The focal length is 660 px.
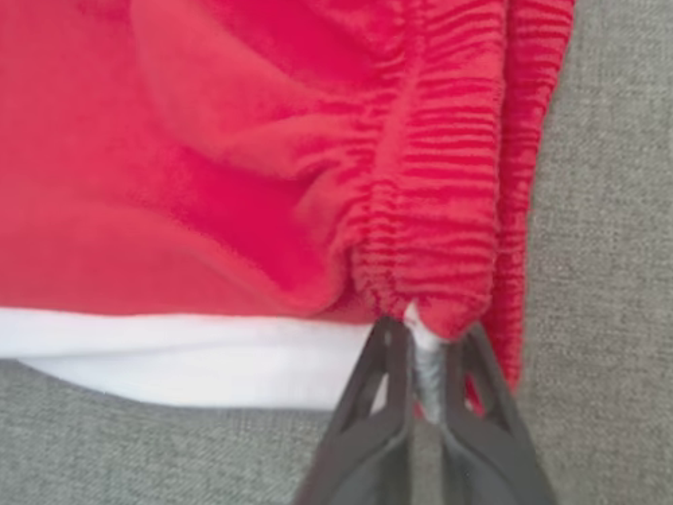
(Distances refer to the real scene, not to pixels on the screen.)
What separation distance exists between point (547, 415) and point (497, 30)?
0.07 metres

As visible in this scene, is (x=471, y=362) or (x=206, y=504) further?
(x=206, y=504)

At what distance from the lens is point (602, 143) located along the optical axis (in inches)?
4.67

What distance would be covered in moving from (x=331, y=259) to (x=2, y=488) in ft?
0.27

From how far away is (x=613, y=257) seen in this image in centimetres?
11.2

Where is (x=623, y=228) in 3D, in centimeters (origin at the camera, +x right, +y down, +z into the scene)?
(5.1, -0.4, 11.2)

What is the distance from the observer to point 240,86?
12.7 centimetres

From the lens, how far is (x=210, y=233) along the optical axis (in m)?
0.13

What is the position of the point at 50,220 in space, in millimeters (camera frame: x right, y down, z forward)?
(-56, -6, 143)

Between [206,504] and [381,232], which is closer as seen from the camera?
[381,232]

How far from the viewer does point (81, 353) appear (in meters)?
0.14

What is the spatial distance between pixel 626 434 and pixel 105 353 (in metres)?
0.10

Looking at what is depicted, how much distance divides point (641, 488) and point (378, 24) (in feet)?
0.30

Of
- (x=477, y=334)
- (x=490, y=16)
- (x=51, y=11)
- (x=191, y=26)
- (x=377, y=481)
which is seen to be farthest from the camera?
(x=51, y=11)

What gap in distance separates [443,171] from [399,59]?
30mm

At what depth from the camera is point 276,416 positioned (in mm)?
124

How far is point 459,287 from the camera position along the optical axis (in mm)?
94

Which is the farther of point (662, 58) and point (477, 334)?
point (662, 58)

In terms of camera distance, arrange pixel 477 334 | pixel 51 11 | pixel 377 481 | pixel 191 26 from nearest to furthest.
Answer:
pixel 377 481 < pixel 477 334 < pixel 191 26 < pixel 51 11

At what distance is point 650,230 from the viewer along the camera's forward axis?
0.364 ft

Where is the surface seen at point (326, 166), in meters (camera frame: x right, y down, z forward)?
(-0.001, -0.015, 0.114)

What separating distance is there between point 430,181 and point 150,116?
0.232 ft

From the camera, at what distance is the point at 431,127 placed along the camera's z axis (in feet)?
0.34
